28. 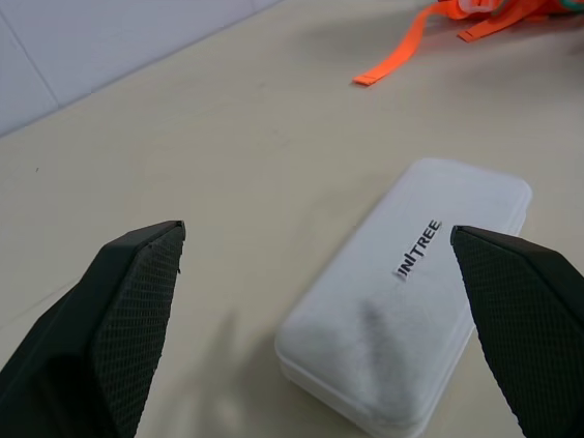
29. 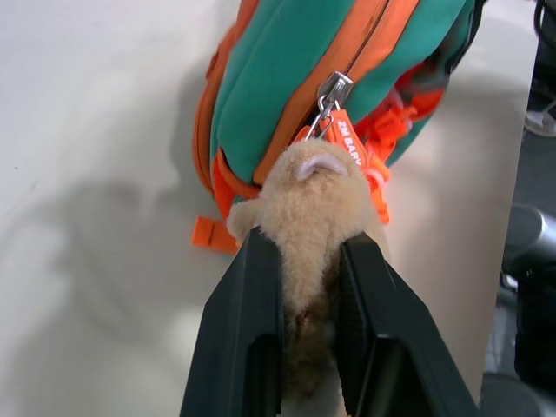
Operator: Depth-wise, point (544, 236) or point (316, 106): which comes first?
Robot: point (316, 106)
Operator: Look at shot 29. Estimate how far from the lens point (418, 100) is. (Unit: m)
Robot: 0.229 m
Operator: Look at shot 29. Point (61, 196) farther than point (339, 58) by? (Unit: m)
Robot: 0.159 m
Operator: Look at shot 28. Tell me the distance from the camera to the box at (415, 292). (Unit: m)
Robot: 0.167 m
